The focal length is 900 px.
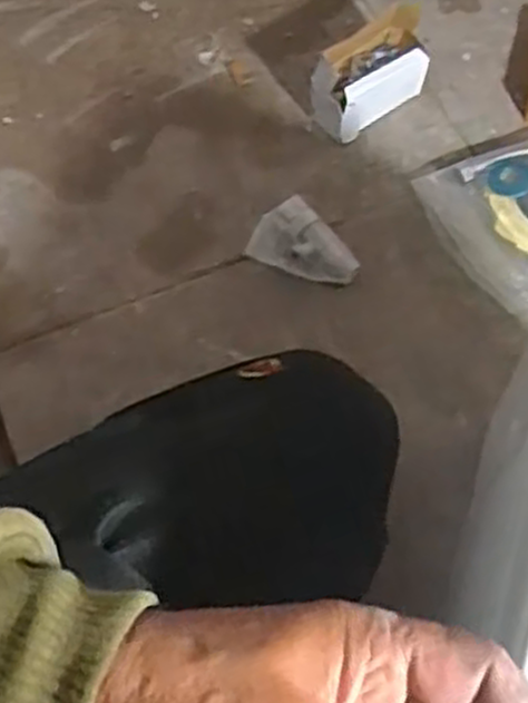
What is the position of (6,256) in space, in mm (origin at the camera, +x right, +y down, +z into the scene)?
(-232, -86, 822)

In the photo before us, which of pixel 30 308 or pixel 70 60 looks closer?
pixel 30 308

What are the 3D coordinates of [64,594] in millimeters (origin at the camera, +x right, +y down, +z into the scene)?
(-57, 69, 268)

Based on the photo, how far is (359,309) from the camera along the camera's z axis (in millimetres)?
794

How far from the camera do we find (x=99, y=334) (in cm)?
79.2

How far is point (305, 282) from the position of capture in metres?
0.801

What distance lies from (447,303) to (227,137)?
0.280 meters

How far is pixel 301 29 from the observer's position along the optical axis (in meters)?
0.957

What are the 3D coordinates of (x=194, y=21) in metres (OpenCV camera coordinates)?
(-0.075, -0.356, 0.952)

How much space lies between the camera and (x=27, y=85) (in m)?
0.920

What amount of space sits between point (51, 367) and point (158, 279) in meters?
0.120

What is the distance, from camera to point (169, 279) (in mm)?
814

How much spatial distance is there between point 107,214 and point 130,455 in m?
0.375

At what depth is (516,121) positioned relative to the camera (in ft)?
2.889

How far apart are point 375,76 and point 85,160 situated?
0.294 metres

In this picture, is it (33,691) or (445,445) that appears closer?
(33,691)

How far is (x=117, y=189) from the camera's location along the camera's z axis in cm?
86.1

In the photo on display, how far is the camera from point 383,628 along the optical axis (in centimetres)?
28.7

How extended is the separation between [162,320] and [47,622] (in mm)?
547

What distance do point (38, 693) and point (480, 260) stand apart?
0.631 m

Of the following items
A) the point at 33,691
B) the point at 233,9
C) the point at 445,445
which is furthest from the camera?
the point at 233,9

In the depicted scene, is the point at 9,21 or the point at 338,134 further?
the point at 9,21

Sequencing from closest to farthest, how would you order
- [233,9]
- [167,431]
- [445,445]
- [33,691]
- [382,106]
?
1. [33,691]
2. [167,431]
3. [445,445]
4. [382,106]
5. [233,9]
